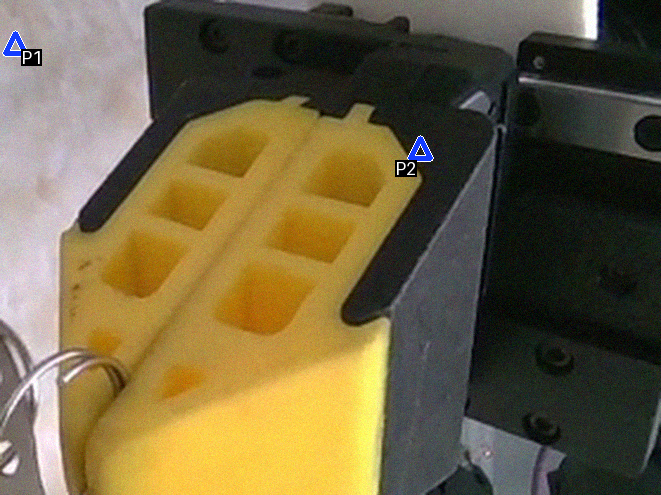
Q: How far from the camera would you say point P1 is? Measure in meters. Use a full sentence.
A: In this image, the depth of point P1 is roughly 0.380 m.
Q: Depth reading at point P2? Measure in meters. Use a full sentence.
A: The photo places point P2 at a depth of 0.134 m.
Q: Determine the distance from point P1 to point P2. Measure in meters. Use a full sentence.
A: Point P1 and point P2 sit about 0.295 m from each other.
